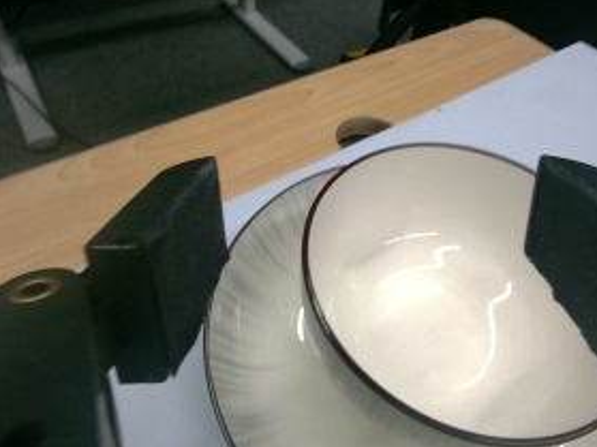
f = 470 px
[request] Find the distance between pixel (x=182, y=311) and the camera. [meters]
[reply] 0.087 meters
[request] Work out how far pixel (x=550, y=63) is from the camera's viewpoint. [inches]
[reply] 14.8 inches
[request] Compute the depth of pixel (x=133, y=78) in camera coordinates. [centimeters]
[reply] 142.7 centimeters
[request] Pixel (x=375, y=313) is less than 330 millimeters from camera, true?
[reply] yes
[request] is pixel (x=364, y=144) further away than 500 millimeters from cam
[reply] no
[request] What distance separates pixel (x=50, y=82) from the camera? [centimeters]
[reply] 139.0 centimeters
